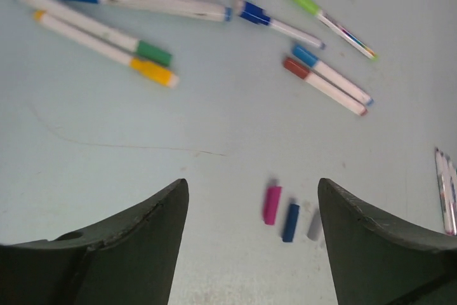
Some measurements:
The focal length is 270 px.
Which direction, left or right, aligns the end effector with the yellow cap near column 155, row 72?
left
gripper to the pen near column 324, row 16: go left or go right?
right
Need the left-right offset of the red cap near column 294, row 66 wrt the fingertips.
4.3cm to the right
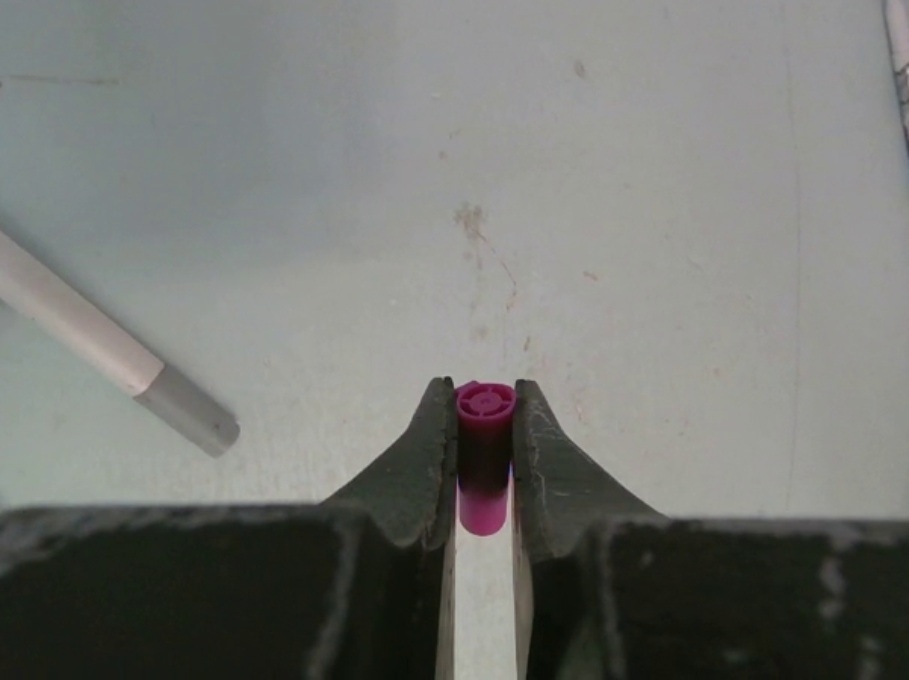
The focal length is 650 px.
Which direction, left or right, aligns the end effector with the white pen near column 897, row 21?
right
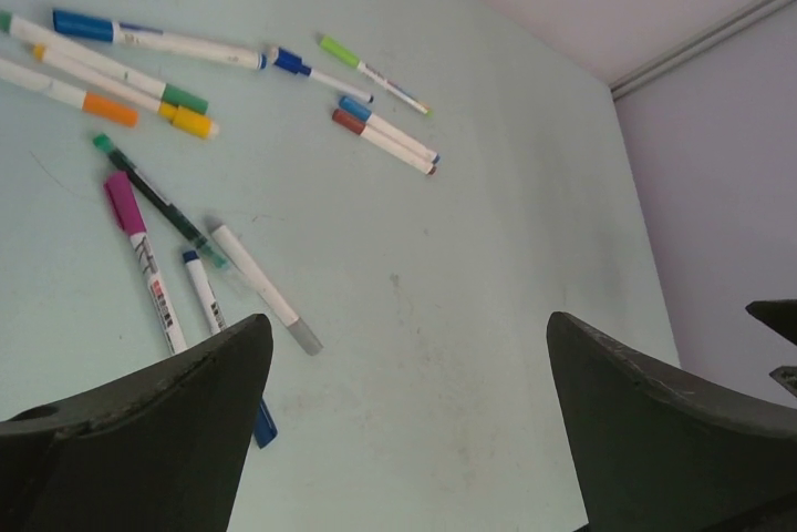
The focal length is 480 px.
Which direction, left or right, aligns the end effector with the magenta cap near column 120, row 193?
left
